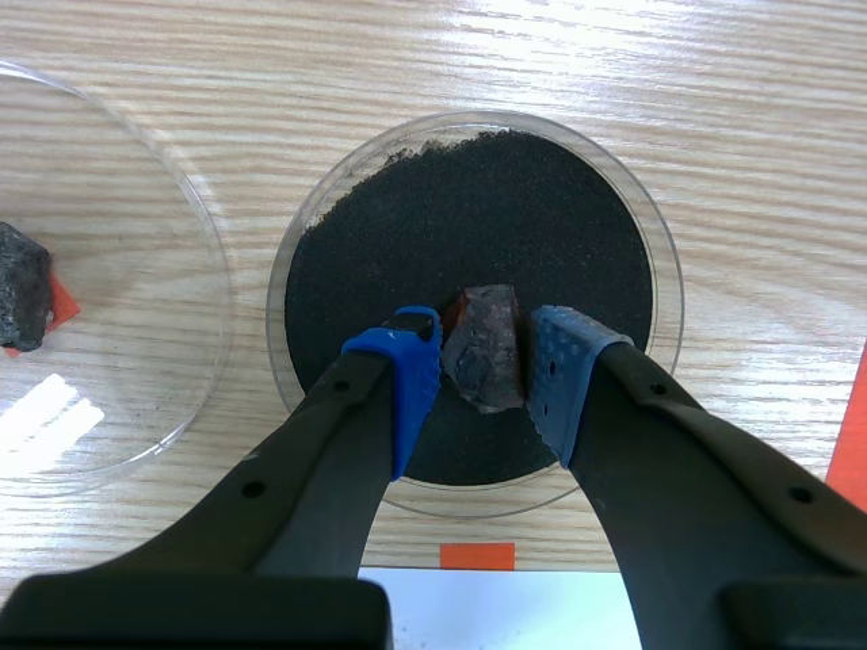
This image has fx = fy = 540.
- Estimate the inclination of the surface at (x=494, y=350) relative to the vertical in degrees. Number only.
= 84
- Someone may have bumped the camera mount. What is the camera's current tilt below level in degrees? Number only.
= 77
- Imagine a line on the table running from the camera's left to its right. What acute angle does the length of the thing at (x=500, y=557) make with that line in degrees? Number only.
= 2
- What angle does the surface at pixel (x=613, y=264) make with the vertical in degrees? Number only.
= 87
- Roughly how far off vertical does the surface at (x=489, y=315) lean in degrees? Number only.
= 45
